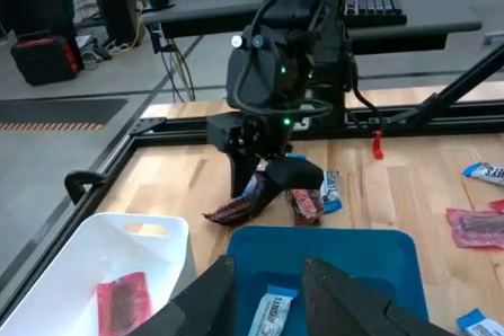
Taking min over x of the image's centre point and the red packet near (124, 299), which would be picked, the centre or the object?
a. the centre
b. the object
b
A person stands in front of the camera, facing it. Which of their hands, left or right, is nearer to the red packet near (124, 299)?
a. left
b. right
b
